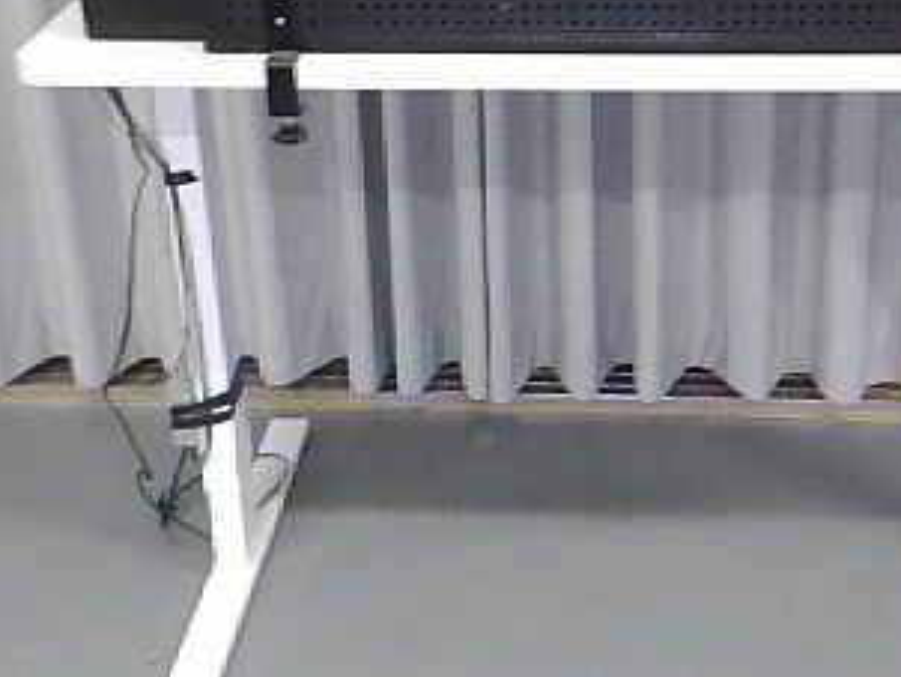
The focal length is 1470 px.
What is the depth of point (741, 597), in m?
1.994
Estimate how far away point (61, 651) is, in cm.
191.4
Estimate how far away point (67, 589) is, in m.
2.031
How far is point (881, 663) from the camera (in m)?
1.885
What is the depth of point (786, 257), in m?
2.306
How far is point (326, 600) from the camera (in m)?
1.999
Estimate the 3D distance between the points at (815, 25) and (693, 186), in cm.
85.7
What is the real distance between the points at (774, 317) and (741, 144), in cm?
29.0
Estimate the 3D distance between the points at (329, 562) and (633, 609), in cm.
45.5
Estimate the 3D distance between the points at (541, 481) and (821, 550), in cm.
44.9
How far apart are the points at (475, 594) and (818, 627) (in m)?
0.465
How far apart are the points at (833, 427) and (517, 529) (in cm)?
56.3
